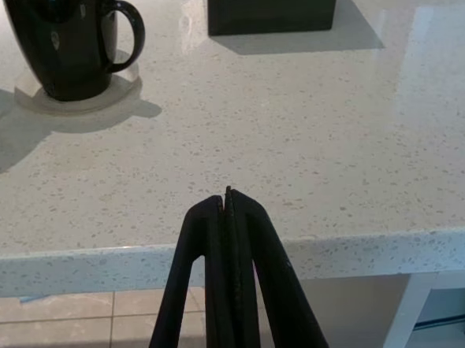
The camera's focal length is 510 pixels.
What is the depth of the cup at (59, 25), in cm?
40.3
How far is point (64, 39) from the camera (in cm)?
39.3
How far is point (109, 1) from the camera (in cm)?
39.1
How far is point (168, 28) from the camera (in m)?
0.530
